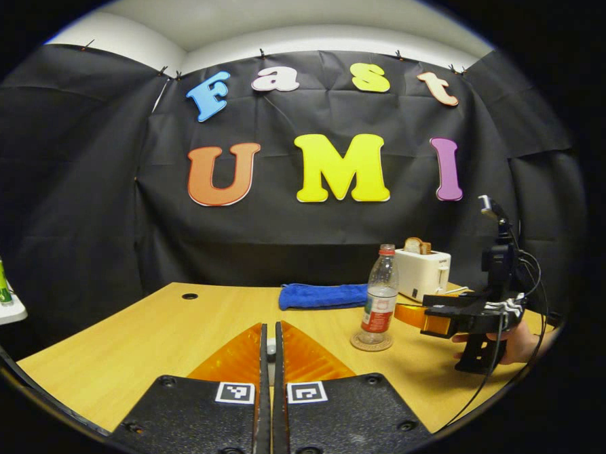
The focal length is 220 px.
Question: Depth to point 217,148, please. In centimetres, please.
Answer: Approximately 78.3 cm.

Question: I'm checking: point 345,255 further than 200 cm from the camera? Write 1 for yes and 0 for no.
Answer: 0

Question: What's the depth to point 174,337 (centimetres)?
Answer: Approximately 31.8 cm.

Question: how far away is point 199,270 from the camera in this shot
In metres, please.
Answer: Approximately 0.741 m.

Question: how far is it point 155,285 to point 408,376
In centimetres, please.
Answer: Approximately 93.9 cm.

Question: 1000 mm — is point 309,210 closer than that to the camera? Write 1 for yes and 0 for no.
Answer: 1

